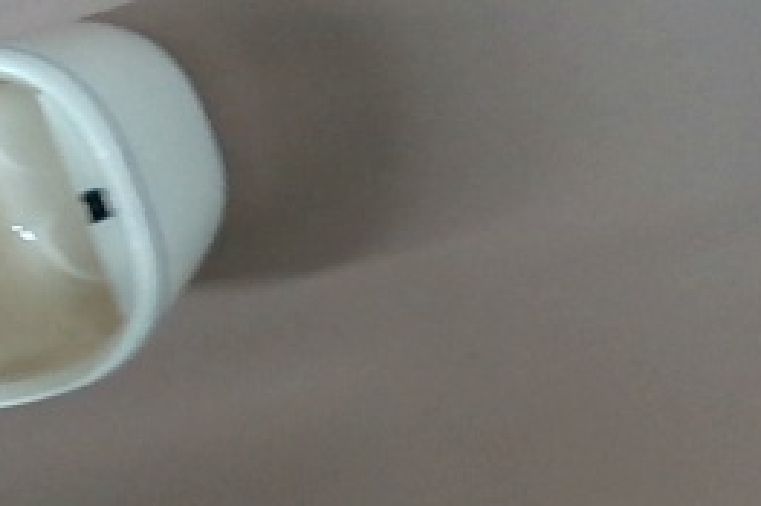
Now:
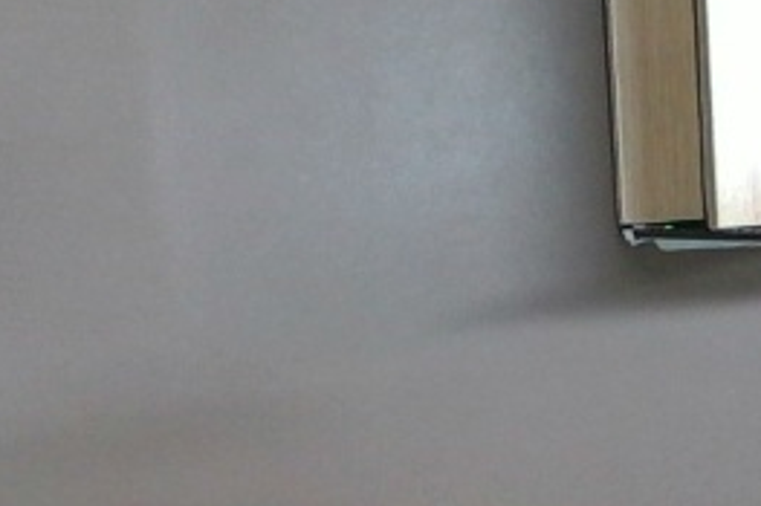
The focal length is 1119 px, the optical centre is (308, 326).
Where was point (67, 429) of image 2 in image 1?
[686, 291]
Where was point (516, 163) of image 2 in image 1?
out of view
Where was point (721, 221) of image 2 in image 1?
out of view
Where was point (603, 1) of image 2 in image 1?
out of view
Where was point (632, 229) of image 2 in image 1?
out of view
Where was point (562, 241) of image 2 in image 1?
out of view
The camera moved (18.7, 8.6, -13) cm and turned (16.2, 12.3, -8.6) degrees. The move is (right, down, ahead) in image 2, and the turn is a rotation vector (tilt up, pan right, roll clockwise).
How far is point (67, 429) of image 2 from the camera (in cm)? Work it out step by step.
In image 1: (686, 291)
Lens distortion: small
Without the rotation = (686, 291) rotated by (-16.2, -12.3, 8.6) degrees = (418, 647)
Shift in x = 418 − 67 = 351 px
Pixels from centre = 418 − 308 = 110 px
Depth = (focal length × move right − pixels from centre × move ahead) / shift = (1119 × 18.7 − 110 × (-13)) / 351 = (20925.3 − (-1430)) / 351 = 22355.3 / 351 = 63.7 cm
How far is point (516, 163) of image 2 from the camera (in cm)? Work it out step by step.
In image 1: out of view, so can't triangulate
Depth by eye ≈ 61.8 cm
